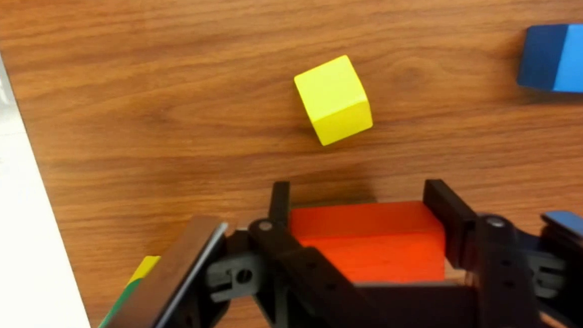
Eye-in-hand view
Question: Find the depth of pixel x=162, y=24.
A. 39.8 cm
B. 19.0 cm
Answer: B

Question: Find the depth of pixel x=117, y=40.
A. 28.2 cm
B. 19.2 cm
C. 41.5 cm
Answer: B

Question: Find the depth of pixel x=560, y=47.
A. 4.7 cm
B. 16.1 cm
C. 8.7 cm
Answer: B

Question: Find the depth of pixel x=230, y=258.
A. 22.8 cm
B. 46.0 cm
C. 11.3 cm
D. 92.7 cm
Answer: C

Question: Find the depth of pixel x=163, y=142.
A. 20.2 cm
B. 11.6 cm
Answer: A

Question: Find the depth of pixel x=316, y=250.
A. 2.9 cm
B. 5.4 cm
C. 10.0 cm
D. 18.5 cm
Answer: C

